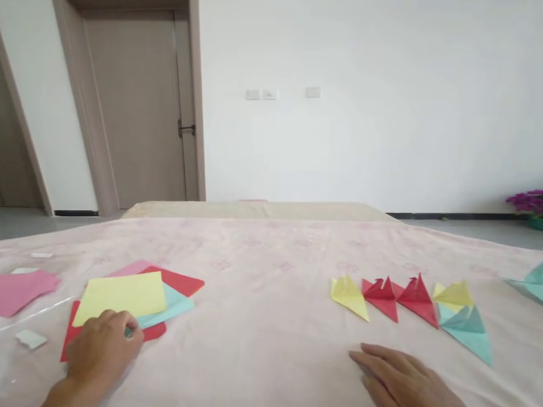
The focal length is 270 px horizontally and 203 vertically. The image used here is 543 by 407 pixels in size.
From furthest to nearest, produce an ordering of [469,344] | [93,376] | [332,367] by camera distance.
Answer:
[469,344], [332,367], [93,376]

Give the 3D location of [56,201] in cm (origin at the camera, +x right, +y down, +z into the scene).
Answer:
(-180.2, -2.3, 193.4)

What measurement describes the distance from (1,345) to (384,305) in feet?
2.051

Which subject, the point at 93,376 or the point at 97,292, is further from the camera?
the point at 97,292

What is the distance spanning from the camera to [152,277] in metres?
0.544

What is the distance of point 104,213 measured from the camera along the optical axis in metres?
2.011

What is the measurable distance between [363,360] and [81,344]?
37.0cm

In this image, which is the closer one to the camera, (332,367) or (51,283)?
(332,367)

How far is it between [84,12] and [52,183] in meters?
1.562

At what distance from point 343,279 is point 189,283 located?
0.301 meters

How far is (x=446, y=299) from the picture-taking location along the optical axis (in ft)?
1.867

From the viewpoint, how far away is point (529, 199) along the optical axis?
249.9 centimetres

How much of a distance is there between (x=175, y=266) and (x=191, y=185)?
5.896ft

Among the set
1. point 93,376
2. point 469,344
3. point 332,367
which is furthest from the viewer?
point 469,344

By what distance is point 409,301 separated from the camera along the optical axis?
55.0 cm

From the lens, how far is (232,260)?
649 mm

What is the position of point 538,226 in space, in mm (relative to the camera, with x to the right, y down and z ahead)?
(1863, 214, 2330)

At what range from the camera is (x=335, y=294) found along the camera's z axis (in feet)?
1.761

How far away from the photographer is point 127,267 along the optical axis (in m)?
0.571

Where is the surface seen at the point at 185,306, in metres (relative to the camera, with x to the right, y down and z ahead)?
(-0.159, 0.247, 0.466)

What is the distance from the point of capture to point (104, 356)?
30.2 centimetres

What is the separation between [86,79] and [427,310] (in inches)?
93.02
